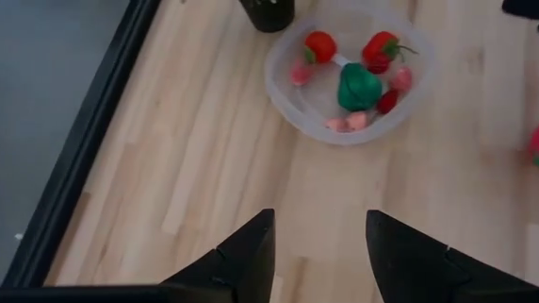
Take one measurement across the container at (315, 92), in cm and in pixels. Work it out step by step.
Physical span ≈ 18.2 cm
Opposite edges: (294, 126), (402, 18)
Span in the image = √((402 - 294)² + (126 - 18)²) = 153 px
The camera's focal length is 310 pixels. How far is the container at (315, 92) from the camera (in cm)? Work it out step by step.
Distance = focal length × physical span / span in the image = 310 × 18.2 / 153 = 36.9 cm
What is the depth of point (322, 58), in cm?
37.6
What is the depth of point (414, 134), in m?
0.353
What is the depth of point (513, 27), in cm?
37.5
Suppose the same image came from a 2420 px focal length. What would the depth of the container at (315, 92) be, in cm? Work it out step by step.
Distance = focal length × physical span / span in the image = 2420 × 18.2 / 153 = 287.9 cm
